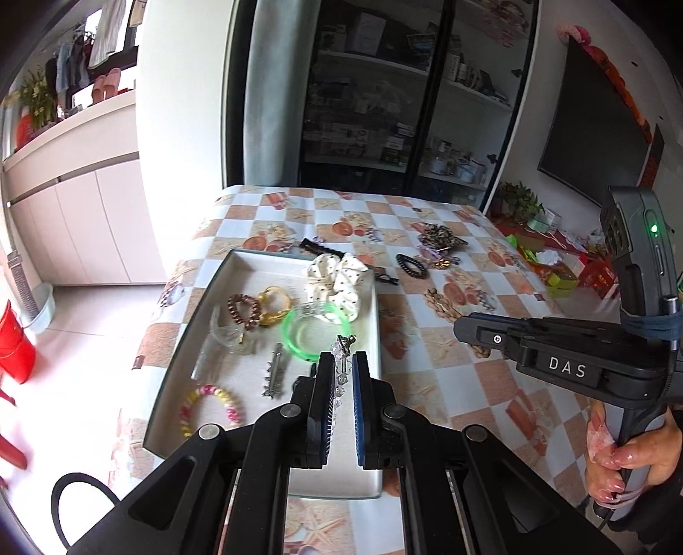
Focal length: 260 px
Depth ordering question: the spot at pixel (389, 169) in front of the spot at pixel (412, 253) relative to the camera? Write 1 for yes and 0 for no.
Answer:
0
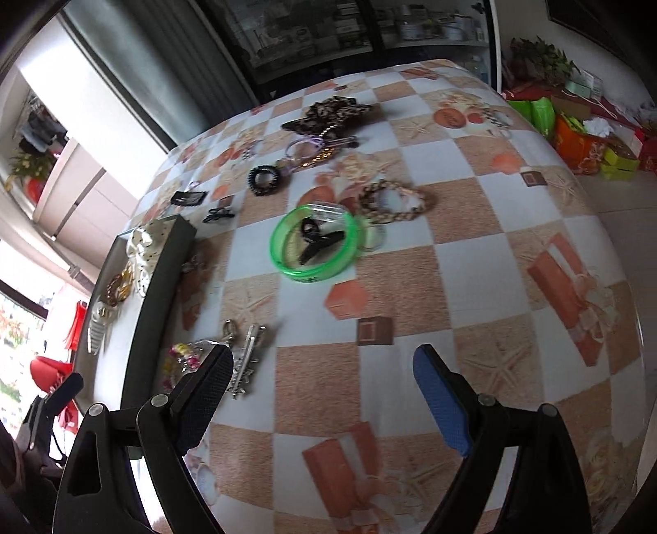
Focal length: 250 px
Depth ordering question: the spot at pixel (233, 304) in front of the spot at pixel (456, 303) relative to the camera? Write 1 for yes and 0 for no.
Answer:
0
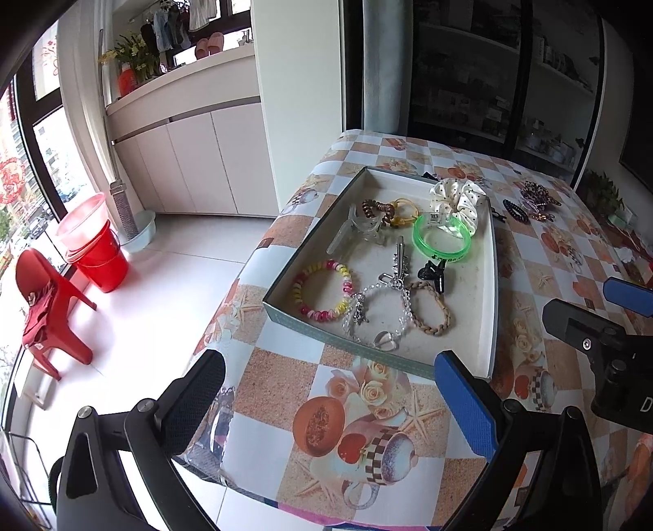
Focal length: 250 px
Depth ordering question: the spot at pixel (192, 264) in front of the spot at pixel (453, 476) relative to the camera? Write 1 for yes and 0 for no.
Answer:
0
